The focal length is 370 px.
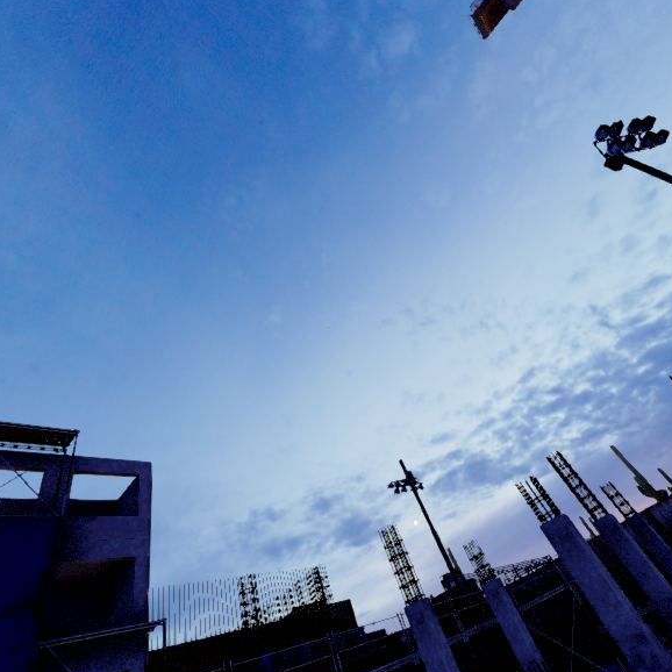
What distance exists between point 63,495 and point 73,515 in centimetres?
443

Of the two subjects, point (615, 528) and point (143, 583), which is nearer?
point (615, 528)

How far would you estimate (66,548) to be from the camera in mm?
15896

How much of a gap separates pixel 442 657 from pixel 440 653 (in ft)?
0.31

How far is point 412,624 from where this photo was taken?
11.0 m

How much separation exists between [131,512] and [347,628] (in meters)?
18.9

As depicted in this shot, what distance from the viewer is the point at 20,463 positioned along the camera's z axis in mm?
16943

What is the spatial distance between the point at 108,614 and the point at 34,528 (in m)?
7.36

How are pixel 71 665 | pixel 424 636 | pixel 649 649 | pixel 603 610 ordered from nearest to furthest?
pixel 649 649
pixel 603 610
pixel 424 636
pixel 71 665

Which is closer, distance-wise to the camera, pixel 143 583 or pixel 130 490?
pixel 143 583

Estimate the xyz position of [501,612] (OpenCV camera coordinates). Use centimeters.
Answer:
(618, 1020, 1370)

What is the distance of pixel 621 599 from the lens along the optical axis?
7.97m

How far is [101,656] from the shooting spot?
14.3 metres

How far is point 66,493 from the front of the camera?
1573cm

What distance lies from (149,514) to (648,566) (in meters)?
20.3

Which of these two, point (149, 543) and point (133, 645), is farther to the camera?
point (149, 543)

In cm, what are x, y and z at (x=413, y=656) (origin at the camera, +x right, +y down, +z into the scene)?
(310, 1261, 1475)

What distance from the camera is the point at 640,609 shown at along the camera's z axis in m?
16.7

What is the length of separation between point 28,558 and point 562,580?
3859 cm

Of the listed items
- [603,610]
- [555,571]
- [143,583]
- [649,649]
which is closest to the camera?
[649,649]

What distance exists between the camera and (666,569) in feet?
46.9

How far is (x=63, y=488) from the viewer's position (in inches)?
681

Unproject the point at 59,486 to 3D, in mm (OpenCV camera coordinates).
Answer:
(-12298, 6734, 17265)
